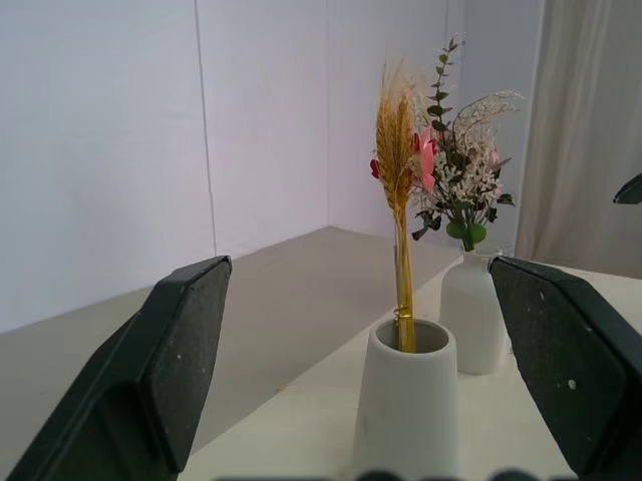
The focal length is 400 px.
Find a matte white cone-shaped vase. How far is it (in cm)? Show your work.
Location: (406, 413)
Opposite edges: (359, 400), (456, 400)
Apparent size = 456 − 359 = 97 px
Actual size ≈ 6.8 cm
Depth = focal length × actual size / apparent size = 400 × 6.8 / 97 = 28.0 cm
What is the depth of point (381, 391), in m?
0.256
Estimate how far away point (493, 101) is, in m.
0.401
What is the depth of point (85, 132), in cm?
59.9
